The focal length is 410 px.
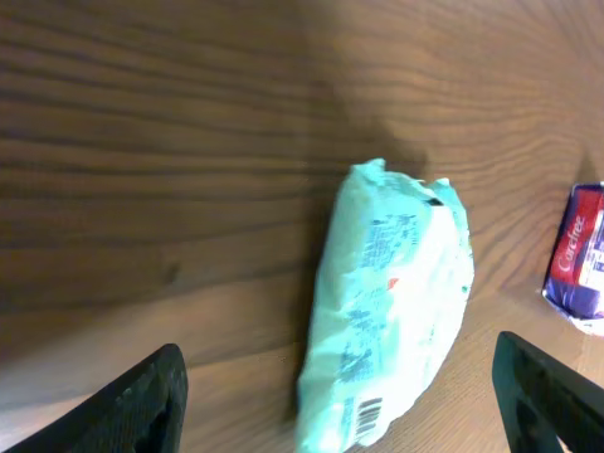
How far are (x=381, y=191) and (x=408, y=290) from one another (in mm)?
36

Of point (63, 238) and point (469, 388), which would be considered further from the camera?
point (469, 388)

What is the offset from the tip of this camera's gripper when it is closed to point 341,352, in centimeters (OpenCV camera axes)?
(0.7, 0.9, 4.4)

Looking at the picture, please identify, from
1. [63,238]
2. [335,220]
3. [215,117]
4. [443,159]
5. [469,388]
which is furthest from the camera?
[469,388]

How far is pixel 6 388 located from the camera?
0.101 m

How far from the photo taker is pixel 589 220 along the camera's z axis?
359 mm

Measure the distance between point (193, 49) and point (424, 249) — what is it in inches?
3.78

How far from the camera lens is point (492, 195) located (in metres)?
0.265

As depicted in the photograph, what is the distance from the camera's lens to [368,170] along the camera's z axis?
5.77 inches

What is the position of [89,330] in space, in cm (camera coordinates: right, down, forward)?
(-5.6, 2.7, 11.1)

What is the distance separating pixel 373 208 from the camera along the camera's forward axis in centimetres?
13.5

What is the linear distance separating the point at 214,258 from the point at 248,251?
1.3 cm

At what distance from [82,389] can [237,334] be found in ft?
0.158

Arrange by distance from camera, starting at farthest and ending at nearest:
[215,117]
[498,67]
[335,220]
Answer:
[498,67] → [335,220] → [215,117]

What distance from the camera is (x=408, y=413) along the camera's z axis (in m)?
0.239

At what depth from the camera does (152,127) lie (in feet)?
0.368

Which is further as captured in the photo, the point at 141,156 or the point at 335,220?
the point at 335,220

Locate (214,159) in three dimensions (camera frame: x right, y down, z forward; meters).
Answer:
(-0.026, -0.020, 0.126)

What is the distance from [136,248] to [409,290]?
0.089 m

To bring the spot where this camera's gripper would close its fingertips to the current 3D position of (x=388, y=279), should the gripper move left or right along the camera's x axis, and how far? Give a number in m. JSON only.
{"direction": "right", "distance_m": 0.023}

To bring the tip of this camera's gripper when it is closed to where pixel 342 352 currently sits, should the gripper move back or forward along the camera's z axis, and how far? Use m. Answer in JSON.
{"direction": "forward", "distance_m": 0.044}

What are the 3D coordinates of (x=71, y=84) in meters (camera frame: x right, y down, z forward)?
(-0.054, -0.033, 0.098)

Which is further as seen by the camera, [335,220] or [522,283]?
[522,283]

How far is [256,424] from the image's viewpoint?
15.7 cm

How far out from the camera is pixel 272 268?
0.487ft

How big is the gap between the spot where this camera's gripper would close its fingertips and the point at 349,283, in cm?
4.6

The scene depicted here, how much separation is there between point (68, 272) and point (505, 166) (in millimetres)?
264
